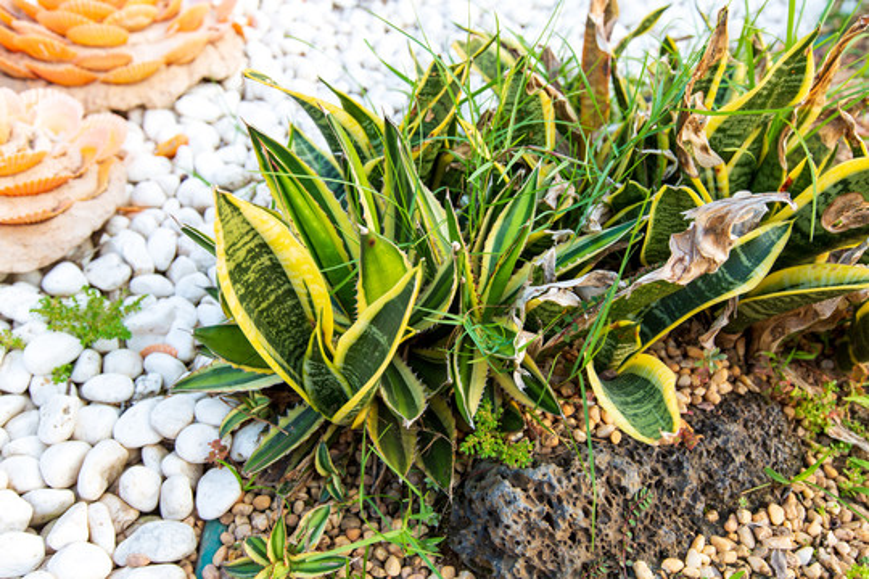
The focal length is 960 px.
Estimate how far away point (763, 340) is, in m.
0.675
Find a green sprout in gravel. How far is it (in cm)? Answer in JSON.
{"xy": [87, 316], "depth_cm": 69.9}
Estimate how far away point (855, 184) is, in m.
0.603
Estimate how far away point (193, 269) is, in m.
0.765
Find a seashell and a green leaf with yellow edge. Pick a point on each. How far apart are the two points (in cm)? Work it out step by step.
Seashell: pixel (63, 74), depth ≈ 82.6 cm
Green leaf with yellow edge: pixel (269, 285), depth ≈ 55.4 cm
Gap across the image ≈ 28.8 cm
Depth gap = 82.6 - 55.4 = 27.2 cm
Total distance = √(gap across the image² + depth gap²) = √(28.8² + 27.2²) = 39.6 cm
